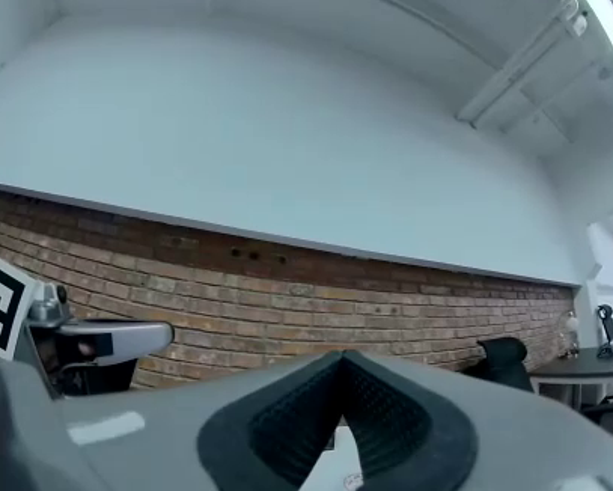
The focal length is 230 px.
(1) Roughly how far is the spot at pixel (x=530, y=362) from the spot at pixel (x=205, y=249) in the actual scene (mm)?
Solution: about 2246 millimetres
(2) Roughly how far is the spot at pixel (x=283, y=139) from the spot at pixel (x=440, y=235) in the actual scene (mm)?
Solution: about 925 millimetres
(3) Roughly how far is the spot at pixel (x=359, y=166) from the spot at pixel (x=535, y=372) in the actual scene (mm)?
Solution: about 1869 millimetres
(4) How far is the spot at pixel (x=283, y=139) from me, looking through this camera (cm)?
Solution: about 101.6 centimetres
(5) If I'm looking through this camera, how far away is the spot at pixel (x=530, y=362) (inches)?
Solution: about 43.7 inches
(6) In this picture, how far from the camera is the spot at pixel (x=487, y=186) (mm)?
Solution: about 1334 millimetres
